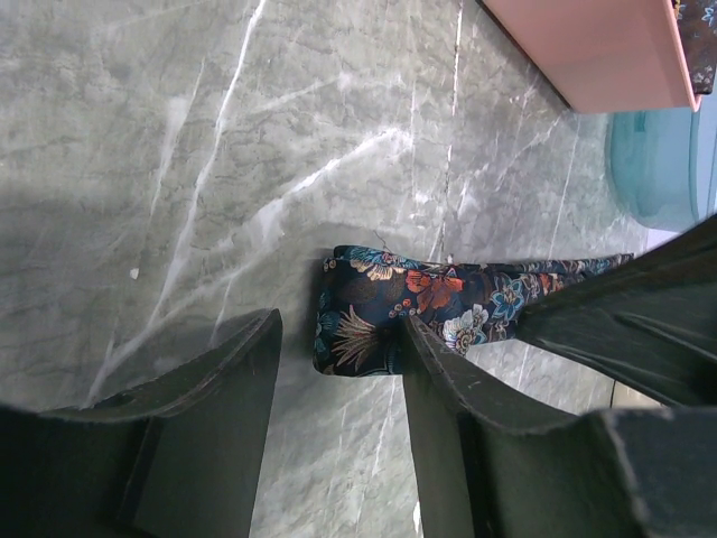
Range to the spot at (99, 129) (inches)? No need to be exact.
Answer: 4
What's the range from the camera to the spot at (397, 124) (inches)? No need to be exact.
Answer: 8
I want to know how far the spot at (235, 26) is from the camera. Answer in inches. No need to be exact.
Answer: 5
